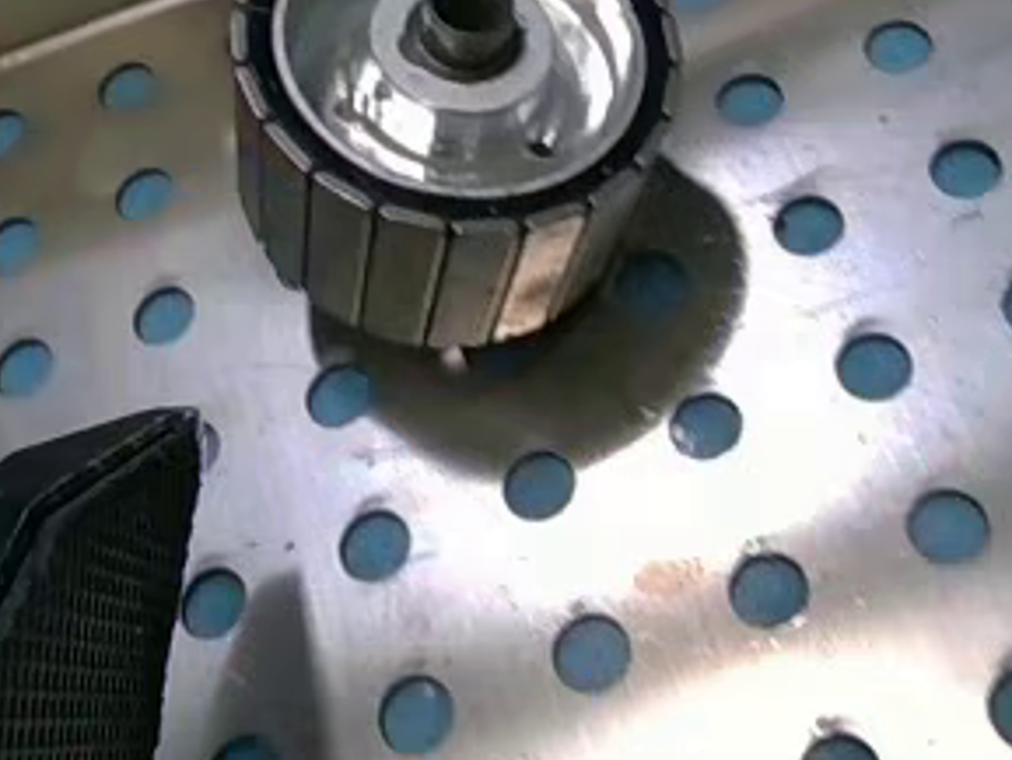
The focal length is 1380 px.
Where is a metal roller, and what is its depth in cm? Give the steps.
Position in the image: (453, 61)
Endpoints: (236, 110), (670, 110)
Size in the image = 670 - 236 = 434 px
Actual size ≈ 3.3 cm
Depth = focal length · actual size / size in the image = 1380 · 3.3 / 434 = 10.5 cm
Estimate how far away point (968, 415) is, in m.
0.112
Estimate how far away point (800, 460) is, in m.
0.113
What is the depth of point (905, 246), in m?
0.120
